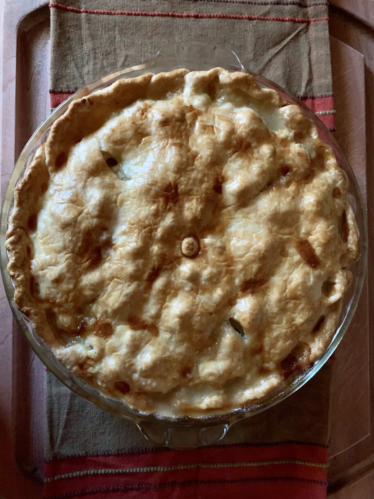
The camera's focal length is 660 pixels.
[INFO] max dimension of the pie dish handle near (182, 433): 6 cm
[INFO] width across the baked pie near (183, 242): 23 cm
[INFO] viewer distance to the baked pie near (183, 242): 44 cm
